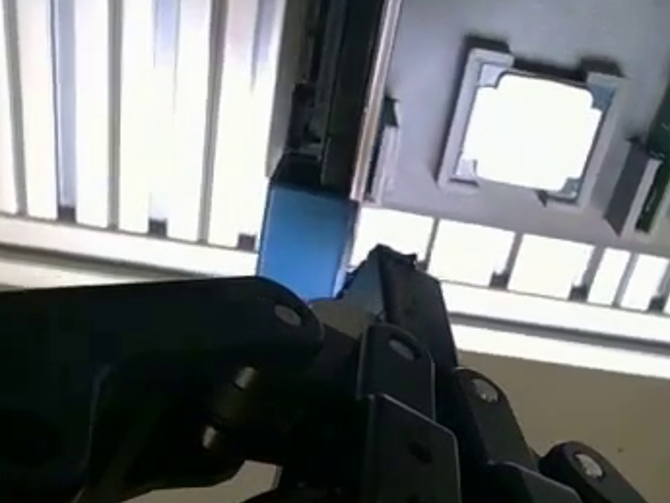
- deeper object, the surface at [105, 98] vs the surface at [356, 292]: surface at [105, 98]
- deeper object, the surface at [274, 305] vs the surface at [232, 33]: surface at [232, 33]
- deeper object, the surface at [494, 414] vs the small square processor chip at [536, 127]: small square processor chip at [536, 127]
